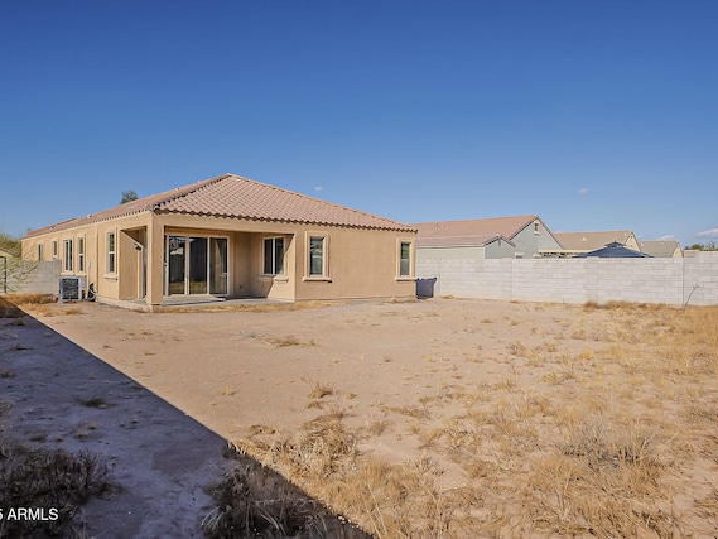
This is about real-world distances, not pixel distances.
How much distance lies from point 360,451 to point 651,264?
18.4 metres

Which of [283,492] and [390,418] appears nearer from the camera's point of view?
[283,492]

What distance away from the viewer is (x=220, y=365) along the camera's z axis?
801 cm

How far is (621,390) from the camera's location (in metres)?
6.39

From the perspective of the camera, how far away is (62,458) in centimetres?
390

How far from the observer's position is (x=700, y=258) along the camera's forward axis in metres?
17.6

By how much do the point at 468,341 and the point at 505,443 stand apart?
631cm

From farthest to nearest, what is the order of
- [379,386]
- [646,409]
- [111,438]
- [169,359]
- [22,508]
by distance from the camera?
1. [169,359]
2. [379,386]
3. [646,409]
4. [111,438]
5. [22,508]

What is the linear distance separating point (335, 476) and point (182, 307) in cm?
1295

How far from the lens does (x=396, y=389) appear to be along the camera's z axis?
21.8 feet

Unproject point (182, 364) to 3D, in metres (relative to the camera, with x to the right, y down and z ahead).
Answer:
(-2.80, 1.50, 8.03)

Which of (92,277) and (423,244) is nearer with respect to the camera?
(92,277)

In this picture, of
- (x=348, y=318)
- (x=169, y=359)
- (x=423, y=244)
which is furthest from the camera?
(x=423, y=244)

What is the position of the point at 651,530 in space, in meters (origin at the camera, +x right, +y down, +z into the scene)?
(1.80, 1.61, 3.05)

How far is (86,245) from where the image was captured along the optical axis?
20.3 metres

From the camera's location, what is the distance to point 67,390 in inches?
243

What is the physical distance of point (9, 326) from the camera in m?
11.7

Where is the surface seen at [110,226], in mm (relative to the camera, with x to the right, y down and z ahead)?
(-8892, -1534, 18188)

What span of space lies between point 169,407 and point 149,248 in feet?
34.6

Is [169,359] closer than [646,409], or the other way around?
[646,409]

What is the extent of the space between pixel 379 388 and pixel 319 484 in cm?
306

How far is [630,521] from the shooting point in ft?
10.2

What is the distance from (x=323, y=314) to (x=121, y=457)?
11.5 meters
